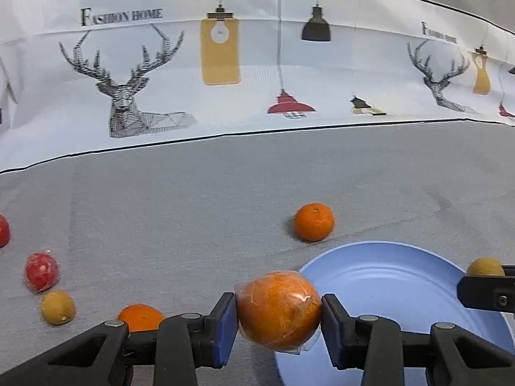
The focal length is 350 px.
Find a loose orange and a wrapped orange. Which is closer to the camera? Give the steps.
Loose orange: at (139, 317), depth ≈ 21.4 cm
Wrapped orange: at (278, 310), depth ≈ 13.8 cm
Comparison: 13.8 < 21.4
Closer: wrapped orange
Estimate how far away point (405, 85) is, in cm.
64.8
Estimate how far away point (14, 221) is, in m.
0.288
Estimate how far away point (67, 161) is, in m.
0.372
